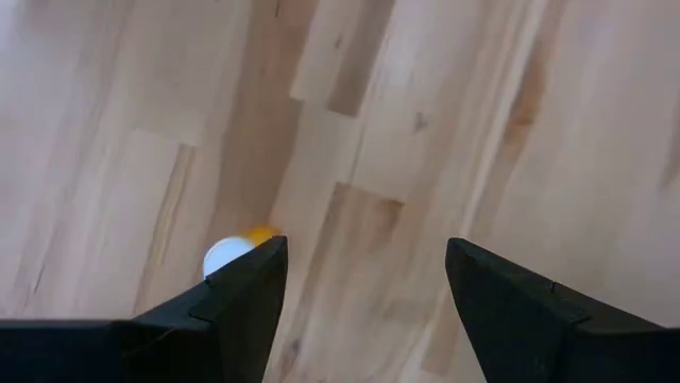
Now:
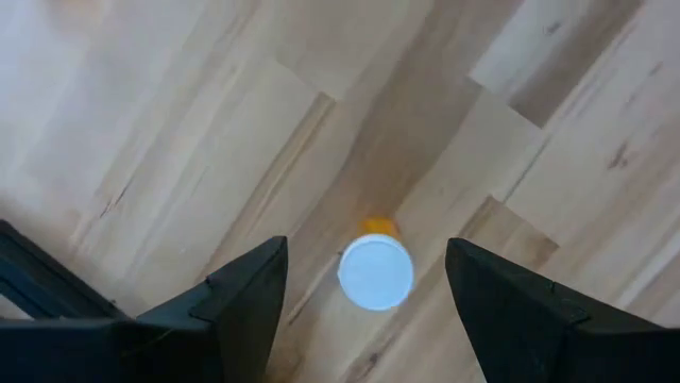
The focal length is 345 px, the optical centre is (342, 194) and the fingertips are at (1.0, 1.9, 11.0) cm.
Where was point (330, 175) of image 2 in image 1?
[210, 205]
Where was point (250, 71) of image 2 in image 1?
[118, 144]
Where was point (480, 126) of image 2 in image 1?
[311, 130]
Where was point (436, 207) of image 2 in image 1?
[300, 204]
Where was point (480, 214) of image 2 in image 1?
[336, 198]
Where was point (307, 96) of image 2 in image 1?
[171, 150]
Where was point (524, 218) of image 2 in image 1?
[370, 190]
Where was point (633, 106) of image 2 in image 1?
[414, 83]
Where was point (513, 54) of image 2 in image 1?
[317, 70]
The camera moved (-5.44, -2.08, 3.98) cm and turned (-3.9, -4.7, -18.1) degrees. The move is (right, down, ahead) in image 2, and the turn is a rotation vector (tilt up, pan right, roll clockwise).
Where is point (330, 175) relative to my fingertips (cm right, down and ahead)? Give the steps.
In image 1: (210, 205)
Lens distortion: small
With the camera's turn undone = (210, 205) rotated by (3.9, 4.7, 18.1) degrees = (247, 146)
Parallax in x = 247 - 330 = -83 px
Pixels from centre = 247 - 342 = -95 px
Depth = (focal length * move right - pixels from centre * move ahead) / parallax = (345 * (-5.44) - (-95) * 3.98) / (-83) = (-1876.8 - (-378.1)) / (-83) = -1498.7 / (-83) = 18.1 cm
Right of the camera = (x - centre x) * depth / focal length = (330 - 342) * 18.1 / 345 = -0.6 cm
Down from the camera = (y - centre y) * depth / focal length = (175 - 194) * 18.1 / 345 = -1.0 cm
From the fingertips = (right, down, depth) - fingertips = (-0.6, -1.0, 18.1) - (1.0, 1.9, 11.0) = (-1.6, -2.9, 7.1) cm
Would the fingertips close on that exact spot? no
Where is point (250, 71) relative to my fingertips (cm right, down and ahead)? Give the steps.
In image 1: (118, 144)
Lens distortion: small
With the camera's turn undone = (118, 144) rotated by (3.9, 4.7, 18.1) degrees = (181, 62)
Parallax in x = 181 - 250 = -69 px
Pixels from centre = 181 - 342 = -161 px
Depth = (focal length * move right - pixels from centre * move ahead) / parallax = (345 * (-5.44) - (-161) * 3.98) / (-69) = (-1876.8 - (-640.78)) / (-69) = -1236.02 / (-69) = 17.9 cm
Right of the camera = (x - centre x) * depth / focal length = (250 - 342) * 17.9 / 345 = -4.8 cm
Down from the camera = (y - centre y) * depth / focal length = (71 - 194) * 17.9 / 345 = -6.4 cm
From the fingertips = (right, down, depth) - fingertips = (-4.8, -6.4, 17.9) - (1.0, 1.9, 11.0) = (-5.8, -8.3, 6.9) cm
Would the fingertips close on that exact spot? no
